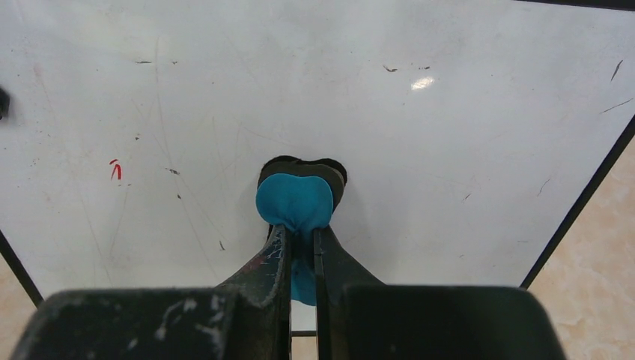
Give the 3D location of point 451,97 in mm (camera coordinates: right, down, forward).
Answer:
(54, -34, 130)

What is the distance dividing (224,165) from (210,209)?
2.5cm

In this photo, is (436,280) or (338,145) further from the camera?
(436,280)

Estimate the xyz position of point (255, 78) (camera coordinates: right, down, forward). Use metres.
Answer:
(-0.023, -0.038, 0.119)

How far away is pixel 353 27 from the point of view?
11.0cm

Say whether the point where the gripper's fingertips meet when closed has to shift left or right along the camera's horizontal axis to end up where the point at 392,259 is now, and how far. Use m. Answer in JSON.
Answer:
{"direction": "right", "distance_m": 0.046}

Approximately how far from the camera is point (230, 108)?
125 millimetres

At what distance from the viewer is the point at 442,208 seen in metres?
0.16

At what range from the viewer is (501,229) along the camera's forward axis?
0.574 ft

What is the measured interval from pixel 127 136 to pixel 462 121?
140mm

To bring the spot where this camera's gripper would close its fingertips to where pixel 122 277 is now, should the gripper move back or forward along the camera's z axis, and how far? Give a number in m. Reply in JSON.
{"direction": "forward", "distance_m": 0.027}

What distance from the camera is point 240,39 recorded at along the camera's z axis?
11.2 cm

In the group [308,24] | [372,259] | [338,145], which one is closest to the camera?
[308,24]

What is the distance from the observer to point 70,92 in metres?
0.12

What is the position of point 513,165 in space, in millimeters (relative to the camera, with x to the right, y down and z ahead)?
(93, -8, 152)

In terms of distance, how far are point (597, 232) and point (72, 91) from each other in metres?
0.42

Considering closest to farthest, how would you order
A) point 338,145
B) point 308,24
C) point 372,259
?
point 308,24 → point 338,145 → point 372,259

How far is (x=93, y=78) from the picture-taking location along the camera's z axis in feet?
0.39

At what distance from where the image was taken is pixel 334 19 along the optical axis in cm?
10.9

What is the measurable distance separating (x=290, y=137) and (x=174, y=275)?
10.4 cm

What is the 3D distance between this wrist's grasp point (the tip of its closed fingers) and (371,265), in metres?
0.06

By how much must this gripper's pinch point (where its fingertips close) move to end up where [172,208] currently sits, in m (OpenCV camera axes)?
(-0.064, -0.008, 0.002)

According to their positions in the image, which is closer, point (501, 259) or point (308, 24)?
point (308, 24)

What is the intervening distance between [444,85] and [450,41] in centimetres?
1.7

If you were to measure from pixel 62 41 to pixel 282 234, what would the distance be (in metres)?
0.10

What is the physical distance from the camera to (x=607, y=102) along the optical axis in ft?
0.45

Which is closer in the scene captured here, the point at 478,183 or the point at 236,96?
the point at 236,96
